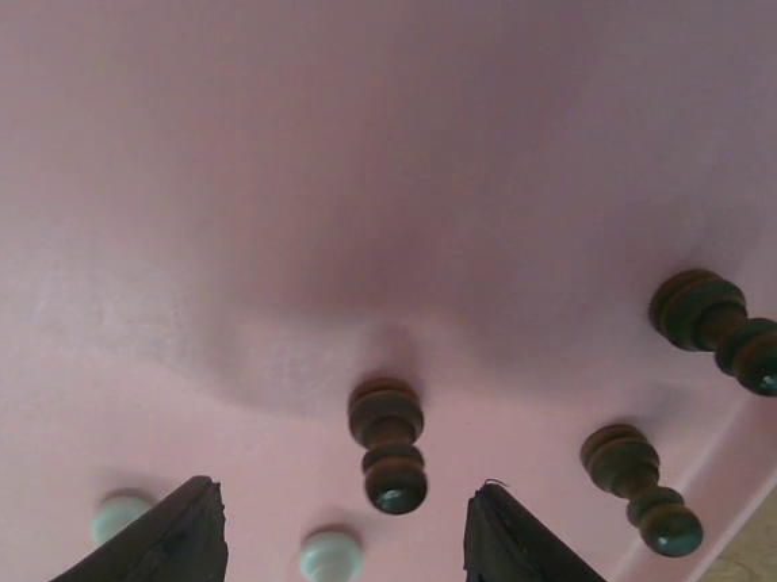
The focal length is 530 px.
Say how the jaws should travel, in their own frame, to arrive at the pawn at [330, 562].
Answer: I'd say 0.2 in to the left, 1.4 in down and 0.8 in forward.
